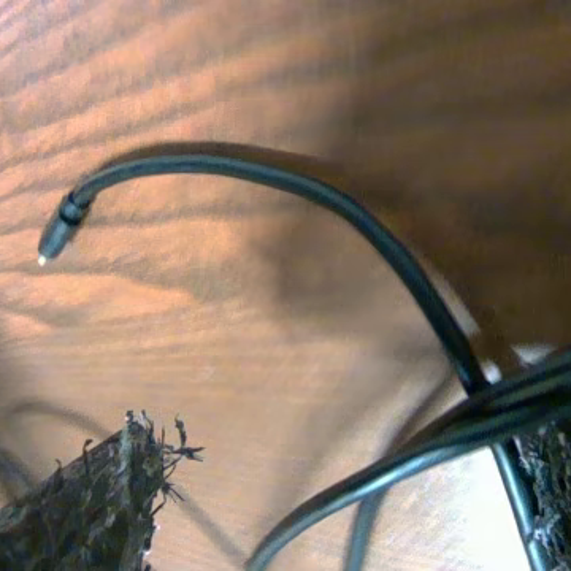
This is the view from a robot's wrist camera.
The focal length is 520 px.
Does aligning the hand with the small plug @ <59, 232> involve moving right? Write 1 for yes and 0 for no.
0
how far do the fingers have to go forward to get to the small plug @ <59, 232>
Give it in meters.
Approximately 0.086 meters.
